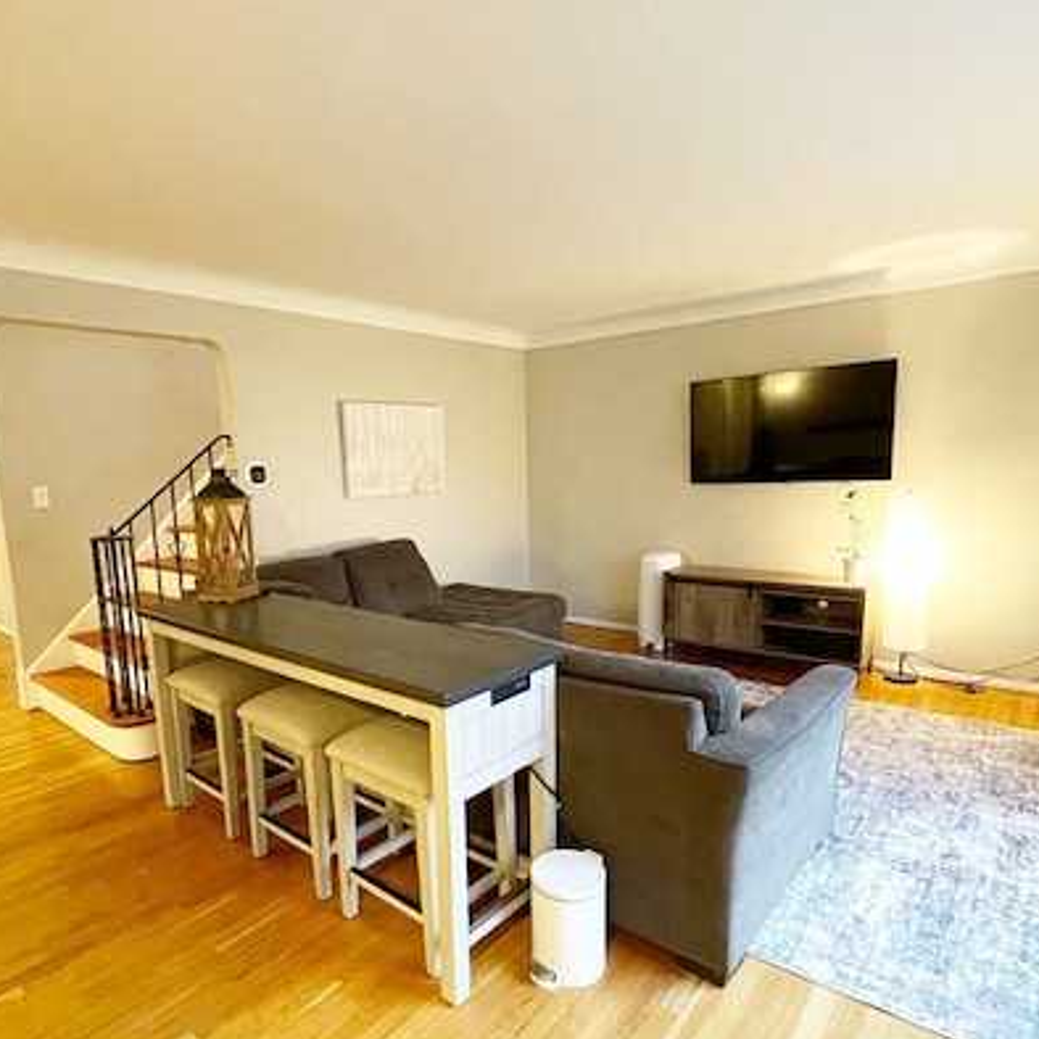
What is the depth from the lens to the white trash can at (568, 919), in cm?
189.9
